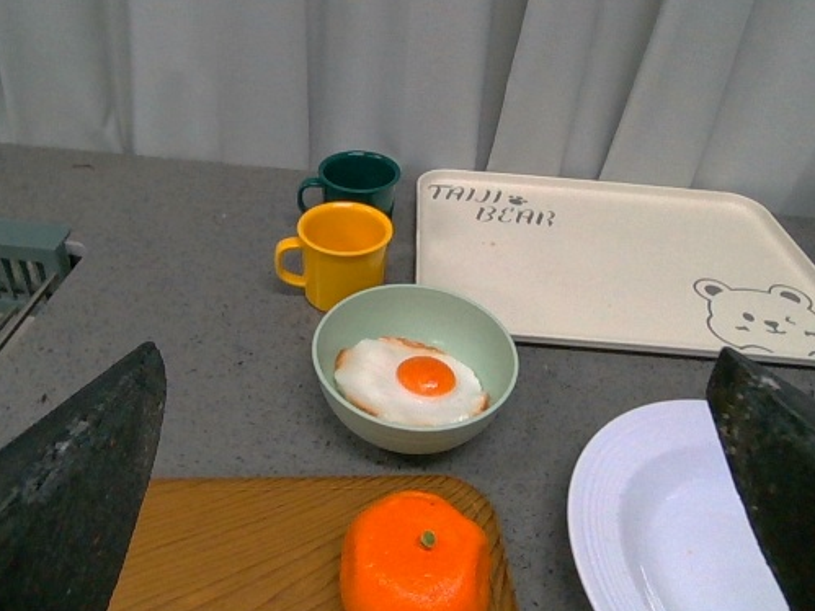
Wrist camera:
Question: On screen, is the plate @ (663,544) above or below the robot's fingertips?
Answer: Below.

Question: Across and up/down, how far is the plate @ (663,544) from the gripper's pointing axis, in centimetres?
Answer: Right: 16.0 cm, down: 26.9 cm.

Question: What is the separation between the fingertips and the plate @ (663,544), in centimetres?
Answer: Around 35.1 cm.

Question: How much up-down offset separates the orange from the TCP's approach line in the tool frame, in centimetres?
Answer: Down: 20.4 cm.

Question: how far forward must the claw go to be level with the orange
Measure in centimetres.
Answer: Around 10.4 cm.

